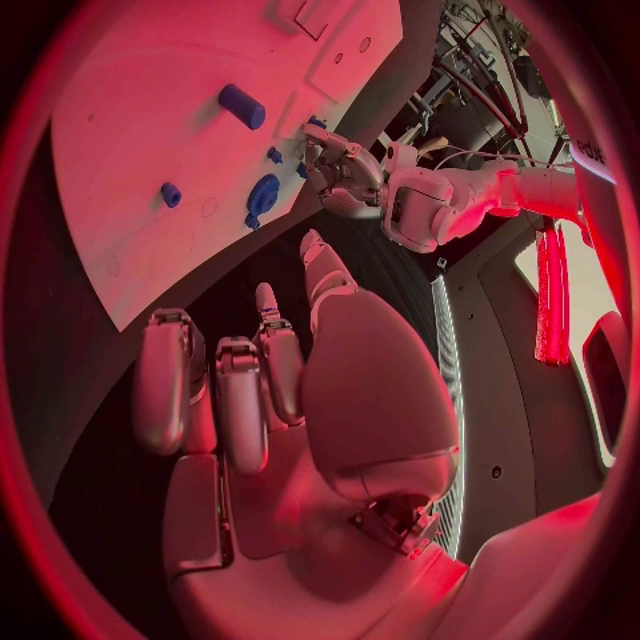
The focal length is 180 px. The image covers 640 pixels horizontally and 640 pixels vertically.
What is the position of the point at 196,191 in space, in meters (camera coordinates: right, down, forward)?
(-0.112, -0.097, 0.132)

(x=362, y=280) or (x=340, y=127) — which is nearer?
(x=340, y=127)

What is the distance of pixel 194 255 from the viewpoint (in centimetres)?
20.8

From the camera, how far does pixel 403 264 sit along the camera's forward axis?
6.789 ft

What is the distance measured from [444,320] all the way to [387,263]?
116.8 centimetres

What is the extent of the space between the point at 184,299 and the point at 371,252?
60.82 inches

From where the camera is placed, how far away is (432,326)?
6.616ft

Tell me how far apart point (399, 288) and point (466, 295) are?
50.19 inches

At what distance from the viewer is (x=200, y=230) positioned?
0.622 ft

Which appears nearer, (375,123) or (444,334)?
(375,123)

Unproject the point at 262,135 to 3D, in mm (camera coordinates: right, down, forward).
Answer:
(-61, -170, 161)

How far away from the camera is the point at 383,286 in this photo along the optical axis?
57.08 inches

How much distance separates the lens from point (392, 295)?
1.510 metres

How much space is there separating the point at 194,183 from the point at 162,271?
10.1 centimetres

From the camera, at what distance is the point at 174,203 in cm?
10.3

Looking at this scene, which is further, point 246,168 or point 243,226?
point 243,226

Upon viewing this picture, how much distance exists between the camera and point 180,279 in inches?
8.65

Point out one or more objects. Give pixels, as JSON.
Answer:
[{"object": "blue cylinder", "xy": [244, 106]}]
